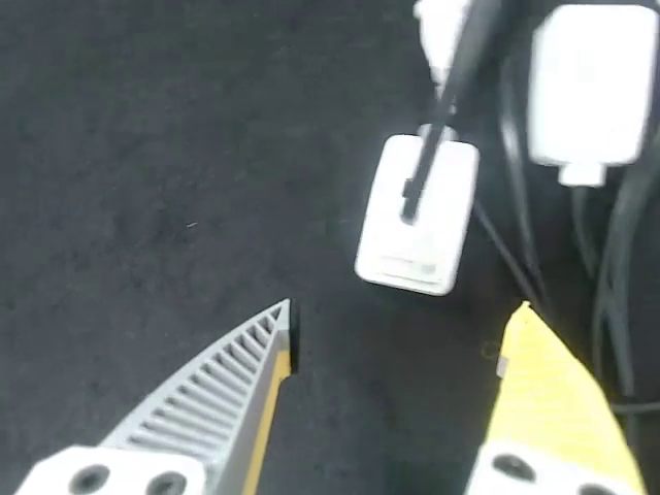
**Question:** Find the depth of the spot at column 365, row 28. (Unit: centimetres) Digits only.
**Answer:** 17

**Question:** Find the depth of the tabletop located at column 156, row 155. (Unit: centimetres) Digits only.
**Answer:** 17

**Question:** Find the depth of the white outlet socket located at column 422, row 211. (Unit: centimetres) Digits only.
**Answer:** 15

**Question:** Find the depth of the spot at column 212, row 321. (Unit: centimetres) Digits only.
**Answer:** 17

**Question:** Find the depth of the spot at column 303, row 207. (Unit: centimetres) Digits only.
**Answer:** 17

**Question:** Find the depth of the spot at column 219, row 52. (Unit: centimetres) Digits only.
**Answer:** 18

